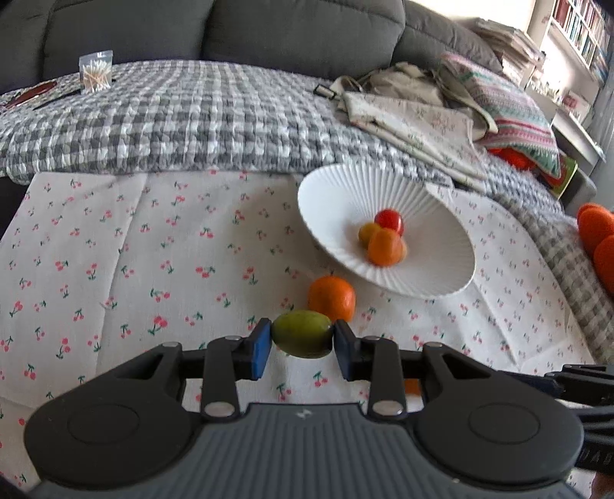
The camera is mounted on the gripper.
Input: camera to the spot at x=280, y=397 distance pls
In m, please. A rough figure will do.
Output: about 0.19 metres
Input: What distance is there between the green fruit located at x=302, y=333 and the spot at x=487, y=226 (m)? A rough figure will do.
Output: about 0.42 metres
Input: Range to the green fruit located at x=302, y=333 (m)? A rough figure will do.
Output: about 0.14 metres
Input: Depth estimate for the spot at x=487, y=226, please. In m, please. A rough figure will do.
Output: about 0.41 metres
Input: What's the camera depth reading for the spot at x=127, y=286 (m)? A rough figure will do.
Output: about 0.22 metres
